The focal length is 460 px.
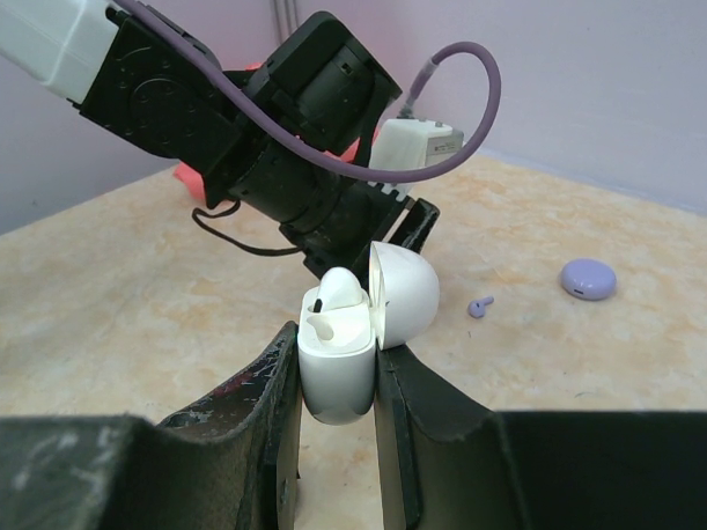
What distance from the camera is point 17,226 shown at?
0.68 meters

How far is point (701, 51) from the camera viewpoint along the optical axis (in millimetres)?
476

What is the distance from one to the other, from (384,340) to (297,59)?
8.12 inches

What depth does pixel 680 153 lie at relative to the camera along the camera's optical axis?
1.744 feet

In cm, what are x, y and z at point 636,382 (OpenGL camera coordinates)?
(22.4, -9.3, -35.4)

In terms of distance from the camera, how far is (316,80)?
269 mm

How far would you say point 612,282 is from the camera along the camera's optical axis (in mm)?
425

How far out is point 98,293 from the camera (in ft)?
1.62

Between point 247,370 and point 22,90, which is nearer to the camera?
point 247,370

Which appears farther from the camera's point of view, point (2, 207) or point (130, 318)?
point (2, 207)

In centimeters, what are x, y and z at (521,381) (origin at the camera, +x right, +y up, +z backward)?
(13.5, -9.4, -36.3)

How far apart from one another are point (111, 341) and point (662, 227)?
2.001 feet

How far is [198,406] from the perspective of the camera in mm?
82

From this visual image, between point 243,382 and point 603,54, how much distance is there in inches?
24.32

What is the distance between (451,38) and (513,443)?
73.8cm

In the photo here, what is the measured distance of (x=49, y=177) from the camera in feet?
2.26

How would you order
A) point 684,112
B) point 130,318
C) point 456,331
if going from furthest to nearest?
1. point 684,112
2. point 130,318
3. point 456,331

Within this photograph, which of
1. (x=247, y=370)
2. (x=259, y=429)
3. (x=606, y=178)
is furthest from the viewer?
(x=606, y=178)

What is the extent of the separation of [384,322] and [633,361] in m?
0.35

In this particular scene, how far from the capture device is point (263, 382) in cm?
9.3

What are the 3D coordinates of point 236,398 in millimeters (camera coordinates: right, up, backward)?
(-22, -25, -85)

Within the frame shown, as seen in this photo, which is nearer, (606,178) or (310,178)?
(310,178)

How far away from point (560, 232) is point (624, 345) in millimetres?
179
